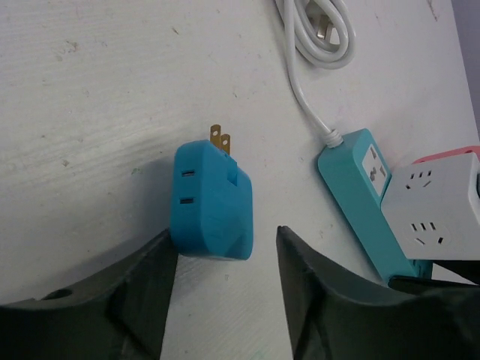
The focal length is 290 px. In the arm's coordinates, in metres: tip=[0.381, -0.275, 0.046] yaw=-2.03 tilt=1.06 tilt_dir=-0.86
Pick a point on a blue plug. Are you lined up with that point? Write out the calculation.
Blue plug: at (214, 199)
Where the gripper would land, going straight down: (228, 230)
Error right in the picture: about -0.014 m
Error up in the picture: about 0.015 m
Picture right, in the arm's axes = (cos(yaw), sin(yaw)) = (cos(-2.03), sin(-2.03)) = (-0.443, -0.896)
Picture up, in the arm's axes = (-sin(yaw), cos(yaw)) = (0.896, -0.443)
Move = error right * picture right + error up * picture up = -0.014 * (-0.443, -0.896) + 0.015 * (0.896, -0.443) = (0.020, 0.006) m
Target = tip + move = (0.381, -0.275) + (0.020, 0.006) = (0.401, -0.269) m
Length of the move = sqrt(0.020^2 + 0.006^2) = 0.021 m
Lined up (within 0.02 m)? 0.021 >= 0.02, so no
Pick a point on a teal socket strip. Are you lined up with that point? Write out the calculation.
Teal socket strip: at (352, 187)
Where the gripper would land, going straight down: (228, 230)
Error right in the picture: about 0.121 m
Error up in the picture: about 0.029 m
Picture right, in the arm's axes = (cos(yaw), sin(yaw)) = (cos(-2.03), sin(-2.03)) = (-0.443, -0.896)
Picture up, in the arm's axes = (-sin(yaw), cos(yaw)) = (0.896, -0.443)
Move = error right * picture right + error up * picture up = 0.121 * (-0.443, -0.896) + 0.029 * (0.896, -0.443) = (-0.028, -0.121) m
Target = tip + move = (0.381, -0.275) + (-0.028, -0.121) = (0.353, -0.396) m
Length of the move = sqrt((-0.028)^2 + (-0.121)^2) = 0.124 m
Lined up (within 0.02 m)? 0.124 >= 0.02, so no
